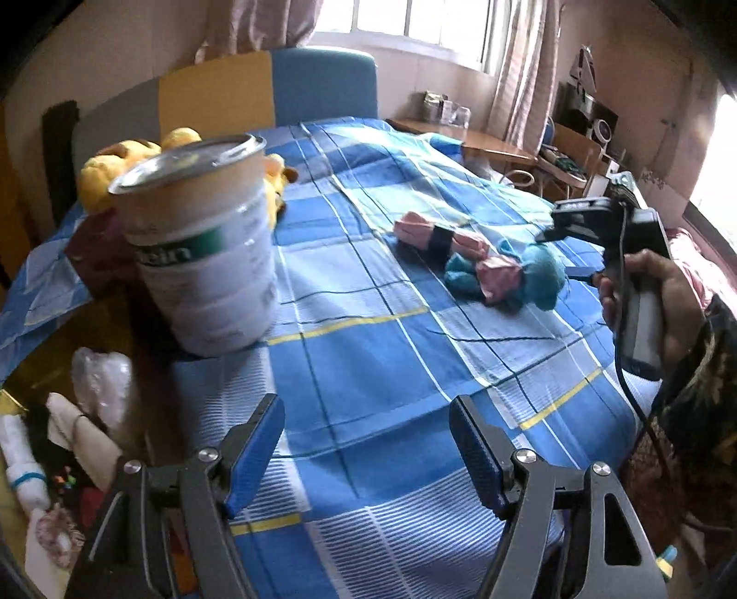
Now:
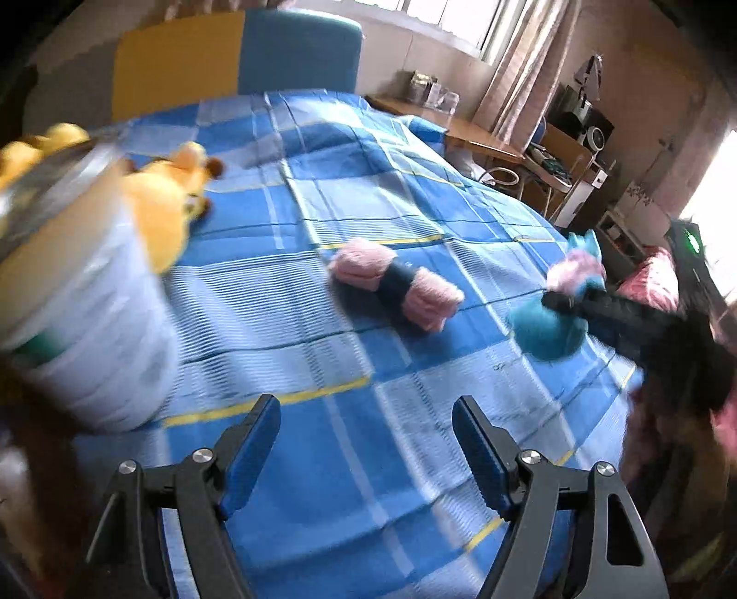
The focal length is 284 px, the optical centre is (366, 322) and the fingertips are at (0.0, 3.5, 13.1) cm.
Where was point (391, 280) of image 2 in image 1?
[438, 238]
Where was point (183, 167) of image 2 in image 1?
[269, 172]
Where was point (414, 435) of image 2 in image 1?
[466, 345]
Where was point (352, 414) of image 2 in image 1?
[417, 331]
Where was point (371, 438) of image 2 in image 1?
[433, 347]
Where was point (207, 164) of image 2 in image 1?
[284, 172]
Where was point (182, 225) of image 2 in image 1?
[274, 212]
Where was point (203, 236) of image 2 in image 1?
[284, 227]
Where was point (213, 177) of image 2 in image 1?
[289, 183]
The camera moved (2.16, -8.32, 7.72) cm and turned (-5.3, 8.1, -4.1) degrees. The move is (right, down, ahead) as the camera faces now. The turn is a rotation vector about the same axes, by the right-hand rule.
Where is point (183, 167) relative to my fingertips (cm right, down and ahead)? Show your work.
Same point in image 1: (269, 172)
Lens distortion: too large to triangulate
Depth by eye ≈ 19.3 cm
Right of the camera ≈ -17.0 cm
Down from the camera ≈ -14.4 cm
From the fingertips = (right, down, depth) - fingertips = (-17.0, -14.4, 19.3) - (0.0, 3.5, 13.1) = (-17.0, -17.9, 6.2) cm
Between the fingers? no
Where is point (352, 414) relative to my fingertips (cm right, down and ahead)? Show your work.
Same point in image 1: (417, 331)
Lens distortion: small
Corrected for the turn = (417, 331) rotated by (5.3, -8.1, 4.1) degrees = (377, 307)
Disparity in y = 307 - 414 = -107 px
Pixels from centre = 307 - 322 = -15 px
Depth = (focal length · move down - pixels from centre · move ahead) / disparity = (284 · (-8.32) - (-15) · 7.72) / (-107) = (-2362.88 - (-115.8)) / (-107) = -2247.08 / (-107) = 21.0 cm
Right of the camera ≈ -1.1 cm
Down from the camera ≈ 7.1 cm
From the fingertips = (right, down, depth) - fingertips = (-1.1, 7.1, 21.0) - (0.0, 3.5, 13.1) = (-1.1, 3.6, 7.9) cm
Between the fingers? no
